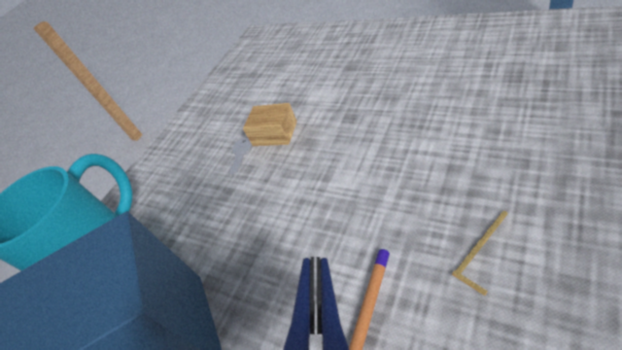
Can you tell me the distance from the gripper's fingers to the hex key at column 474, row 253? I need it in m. About 0.125 m from the hex key at column 474, row 253.
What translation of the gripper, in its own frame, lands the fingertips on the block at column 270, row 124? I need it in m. 0.039 m to the left, 0.040 m up and 0.198 m forward, relative to the hand.
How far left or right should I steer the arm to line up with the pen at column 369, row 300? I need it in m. Approximately 0.033 m to the right.
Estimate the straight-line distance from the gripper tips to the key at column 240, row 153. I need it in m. About 0.223 m straight-line.
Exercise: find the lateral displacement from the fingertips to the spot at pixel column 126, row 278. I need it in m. For the spot at pixel column 126, row 278: 0.093 m to the left.
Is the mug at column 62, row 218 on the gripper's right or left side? Left for the mug at column 62, row 218.
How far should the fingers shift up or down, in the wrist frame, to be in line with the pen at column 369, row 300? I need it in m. 0.051 m down in the wrist view.
